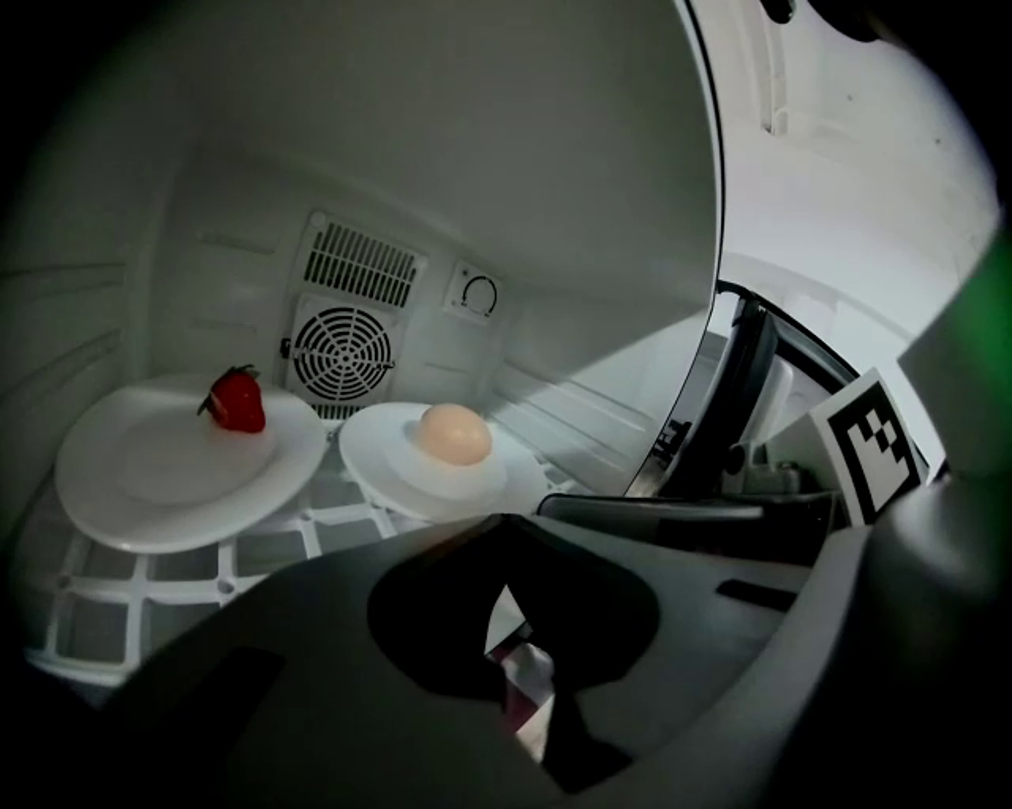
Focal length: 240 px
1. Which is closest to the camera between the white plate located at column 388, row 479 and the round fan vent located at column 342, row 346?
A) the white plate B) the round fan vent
A) the white plate
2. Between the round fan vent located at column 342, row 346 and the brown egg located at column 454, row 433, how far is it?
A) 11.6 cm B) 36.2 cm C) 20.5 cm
A) 11.6 cm
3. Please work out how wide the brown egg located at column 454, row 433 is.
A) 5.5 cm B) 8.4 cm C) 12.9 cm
A) 5.5 cm
